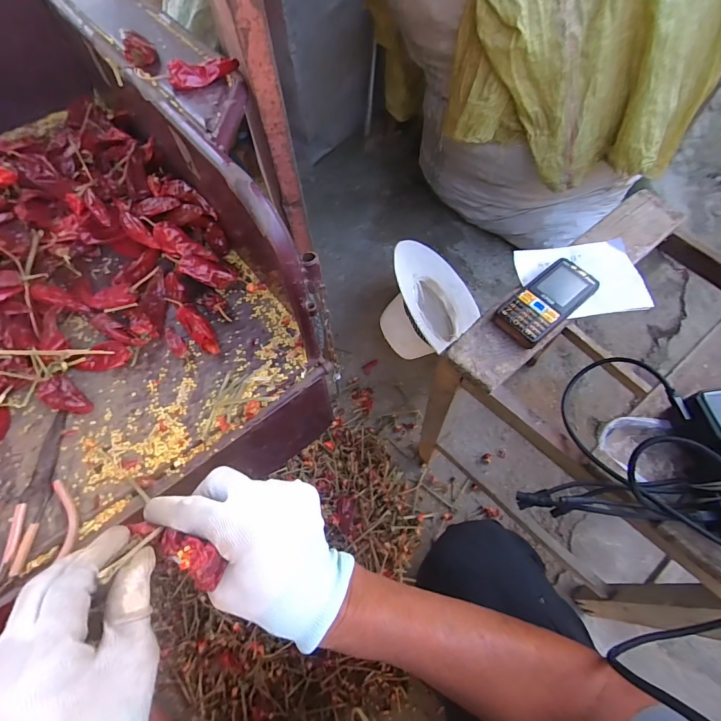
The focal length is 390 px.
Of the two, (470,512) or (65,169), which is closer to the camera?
(65,169)

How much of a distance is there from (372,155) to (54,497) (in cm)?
127.9

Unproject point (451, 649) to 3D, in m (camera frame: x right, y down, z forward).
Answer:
(0.062, 0.196, 0.267)

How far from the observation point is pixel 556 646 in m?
0.286

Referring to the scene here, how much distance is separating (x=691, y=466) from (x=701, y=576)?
9.8cm

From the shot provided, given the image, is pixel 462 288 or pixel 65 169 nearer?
pixel 65 169

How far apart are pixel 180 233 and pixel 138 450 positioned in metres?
0.292

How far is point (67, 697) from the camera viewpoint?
0.637 feet

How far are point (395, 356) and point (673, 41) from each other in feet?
2.336

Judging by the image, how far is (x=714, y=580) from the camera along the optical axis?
1.135 feet

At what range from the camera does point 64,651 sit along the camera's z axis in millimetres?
201

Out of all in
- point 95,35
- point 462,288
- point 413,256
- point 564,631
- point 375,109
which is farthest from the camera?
point 375,109

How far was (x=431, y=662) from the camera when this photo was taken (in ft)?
0.868

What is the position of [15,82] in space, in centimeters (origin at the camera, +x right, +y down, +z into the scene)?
(-63.4, -51.0, 72.3)

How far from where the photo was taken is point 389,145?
50.58 inches

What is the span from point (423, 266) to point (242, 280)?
0.458m

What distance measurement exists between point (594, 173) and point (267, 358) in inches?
29.36

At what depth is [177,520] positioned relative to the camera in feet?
0.828

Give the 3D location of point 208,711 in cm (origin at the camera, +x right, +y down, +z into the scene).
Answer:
(-24.5, 56.4, 63.4)

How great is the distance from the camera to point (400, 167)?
128.6 centimetres

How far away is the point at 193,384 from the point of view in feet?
1.607

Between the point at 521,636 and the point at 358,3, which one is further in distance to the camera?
the point at 358,3

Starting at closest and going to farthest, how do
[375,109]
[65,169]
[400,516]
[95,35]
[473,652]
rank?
[473,652], [95,35], [65,169], [400,516], [375,109]
